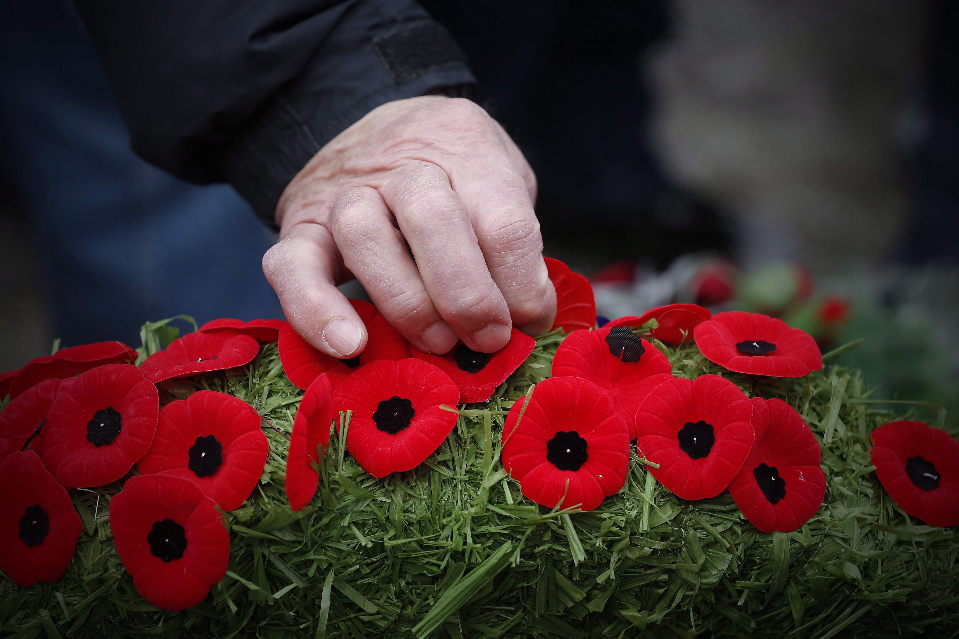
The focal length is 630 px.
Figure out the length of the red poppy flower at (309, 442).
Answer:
approx. 4.4 centimeters
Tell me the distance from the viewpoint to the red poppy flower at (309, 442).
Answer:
approx. 20.5 centimeters
